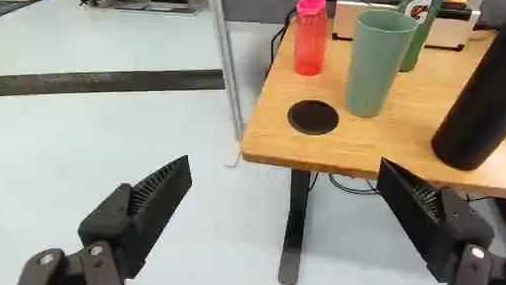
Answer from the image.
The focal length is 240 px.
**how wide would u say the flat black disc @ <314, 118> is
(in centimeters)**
9.3

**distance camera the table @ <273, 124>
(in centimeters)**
42.6

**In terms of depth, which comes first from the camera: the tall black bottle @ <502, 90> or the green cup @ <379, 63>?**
tall black bottle

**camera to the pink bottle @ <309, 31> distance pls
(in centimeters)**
47.8

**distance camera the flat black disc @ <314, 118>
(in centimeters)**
43.3

